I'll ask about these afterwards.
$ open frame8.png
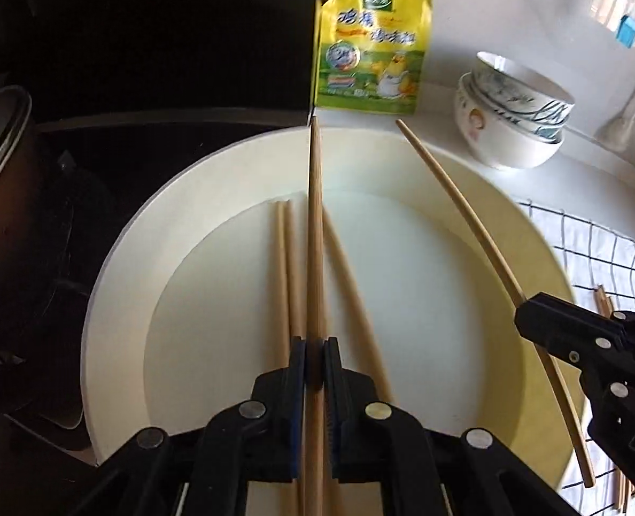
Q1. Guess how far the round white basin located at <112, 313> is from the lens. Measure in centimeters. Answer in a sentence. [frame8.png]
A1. I'd say 15.3 cm.

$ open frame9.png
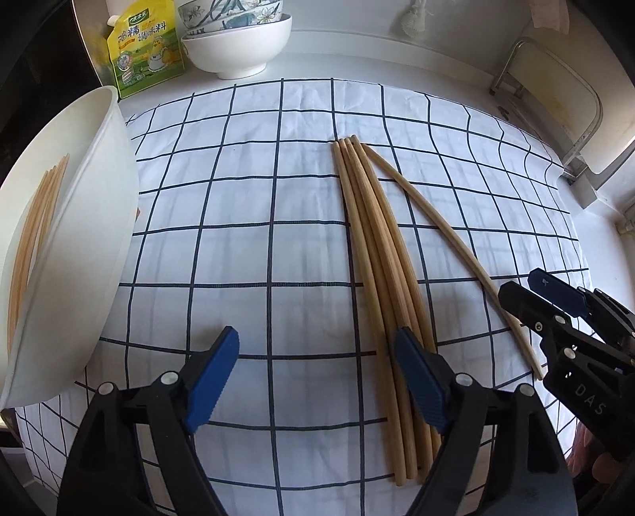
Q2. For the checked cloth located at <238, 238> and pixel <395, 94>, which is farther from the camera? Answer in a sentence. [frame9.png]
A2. Pixel <395, 94> is further away.

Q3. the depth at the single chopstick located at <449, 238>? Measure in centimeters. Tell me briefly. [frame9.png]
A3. Depth: 15.0 cm.

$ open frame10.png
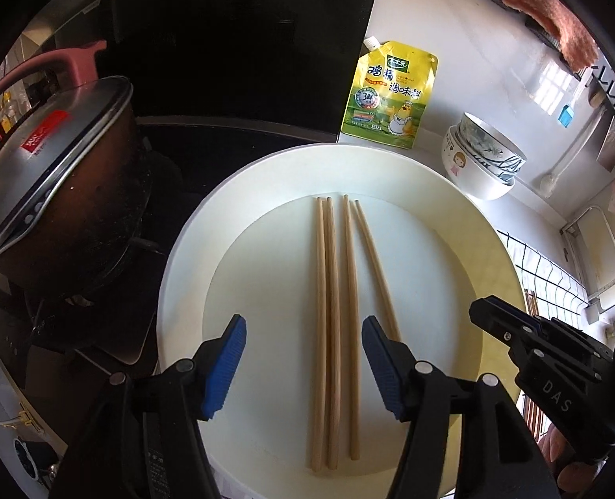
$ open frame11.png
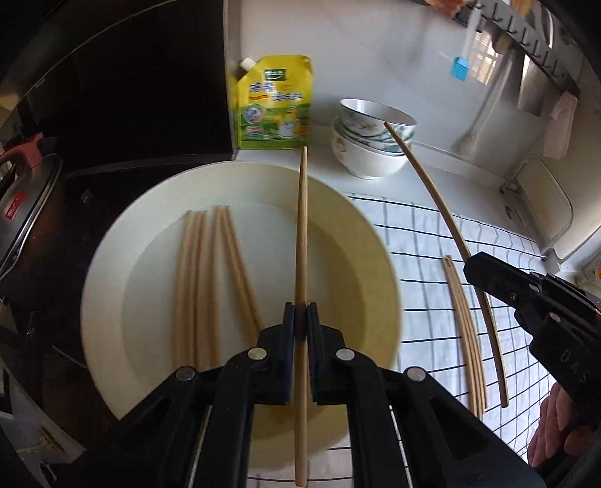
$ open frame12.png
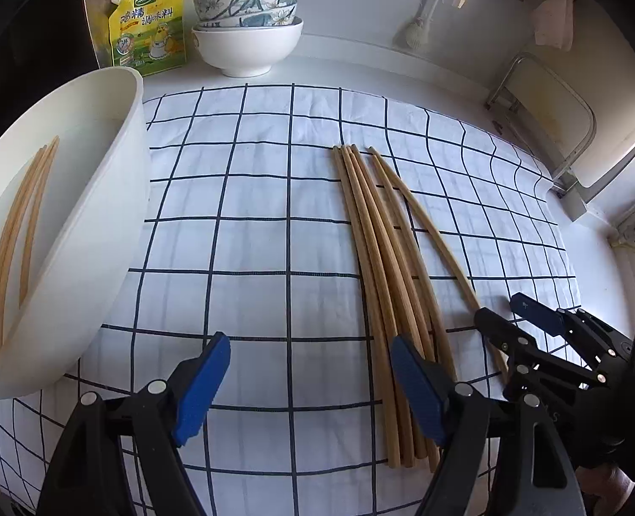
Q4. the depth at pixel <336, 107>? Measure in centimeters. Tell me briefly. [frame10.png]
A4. Roughly 28.6 cm.

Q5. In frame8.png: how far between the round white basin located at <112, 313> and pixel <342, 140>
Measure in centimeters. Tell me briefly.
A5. Around 18.6 cm.

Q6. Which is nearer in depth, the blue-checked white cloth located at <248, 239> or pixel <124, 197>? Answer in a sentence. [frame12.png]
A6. Pixel <124, 197> is closer.

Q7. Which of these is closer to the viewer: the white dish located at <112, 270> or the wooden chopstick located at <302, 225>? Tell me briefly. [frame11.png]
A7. The wooden chopstick, by the look of it.

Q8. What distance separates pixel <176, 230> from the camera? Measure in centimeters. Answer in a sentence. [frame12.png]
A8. The camera is 15.4 cm from pixel <176, 230>.

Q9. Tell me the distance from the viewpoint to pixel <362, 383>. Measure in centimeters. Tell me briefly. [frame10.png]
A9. Depth: 15.8 cm.

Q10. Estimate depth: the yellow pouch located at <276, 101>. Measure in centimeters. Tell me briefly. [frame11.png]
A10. Roughly 32.5 cm from the viewpoint.

